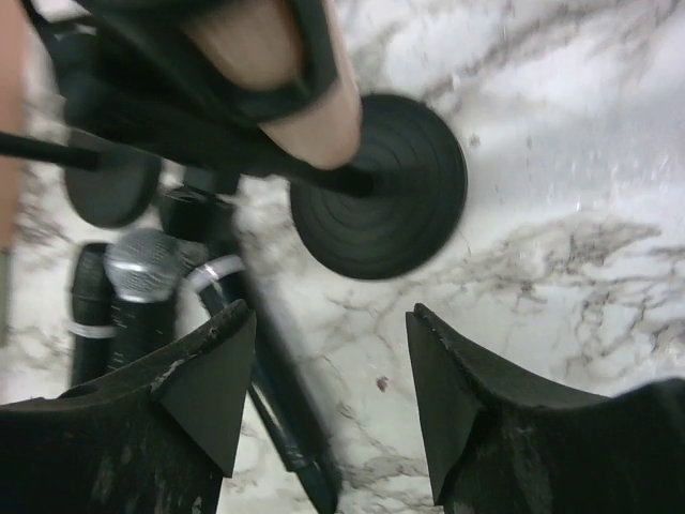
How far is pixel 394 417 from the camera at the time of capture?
0.861ft

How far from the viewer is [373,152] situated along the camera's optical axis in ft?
0.82

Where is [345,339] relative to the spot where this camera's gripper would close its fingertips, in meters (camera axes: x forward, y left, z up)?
(0.125, -0.005, -0.033)

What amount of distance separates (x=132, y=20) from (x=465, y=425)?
9.0 centimetres

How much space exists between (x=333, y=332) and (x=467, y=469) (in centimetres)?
20.5

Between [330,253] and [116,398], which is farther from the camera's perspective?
[330,253]

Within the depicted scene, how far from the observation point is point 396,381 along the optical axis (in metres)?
0.26

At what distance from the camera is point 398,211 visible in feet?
0.81

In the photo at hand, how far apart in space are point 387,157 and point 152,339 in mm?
213

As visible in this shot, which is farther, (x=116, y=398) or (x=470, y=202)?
(x=470, y=202)

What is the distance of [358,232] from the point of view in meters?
0.26

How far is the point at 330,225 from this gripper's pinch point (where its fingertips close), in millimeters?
123

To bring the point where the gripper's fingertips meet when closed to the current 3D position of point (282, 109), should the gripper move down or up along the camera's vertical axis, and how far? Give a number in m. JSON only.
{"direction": "up", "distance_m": 0.054}

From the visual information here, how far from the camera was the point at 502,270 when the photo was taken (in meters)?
0.23

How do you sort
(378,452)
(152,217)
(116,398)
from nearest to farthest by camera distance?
(116,398) → (378,452) → (152,217)

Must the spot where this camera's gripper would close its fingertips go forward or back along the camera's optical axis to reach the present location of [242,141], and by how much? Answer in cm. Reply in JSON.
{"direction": "back", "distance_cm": 2.7}

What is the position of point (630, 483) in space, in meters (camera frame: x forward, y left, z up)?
(0.037, -0.025, -0.020)

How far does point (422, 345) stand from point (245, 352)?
0.185ft

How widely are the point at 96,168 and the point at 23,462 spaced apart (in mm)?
347

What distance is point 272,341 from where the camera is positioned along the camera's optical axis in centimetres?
27.7

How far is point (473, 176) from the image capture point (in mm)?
238

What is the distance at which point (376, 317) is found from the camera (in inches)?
10.43

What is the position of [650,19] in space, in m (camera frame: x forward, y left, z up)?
(0.201, -0.148, 0.117)

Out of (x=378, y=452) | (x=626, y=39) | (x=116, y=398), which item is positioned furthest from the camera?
(x=378, y=452)

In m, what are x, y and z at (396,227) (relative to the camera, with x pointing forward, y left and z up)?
(0.246, -0.030, 0.019)

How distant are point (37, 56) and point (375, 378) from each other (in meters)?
0.43
